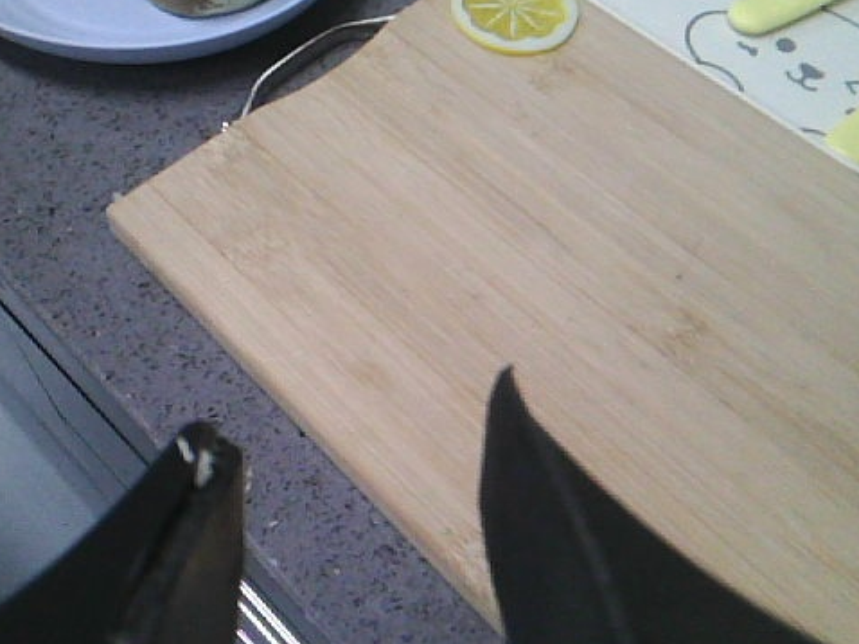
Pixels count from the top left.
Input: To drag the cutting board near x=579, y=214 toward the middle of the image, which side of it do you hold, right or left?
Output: left
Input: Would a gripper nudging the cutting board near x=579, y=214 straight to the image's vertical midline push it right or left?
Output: left
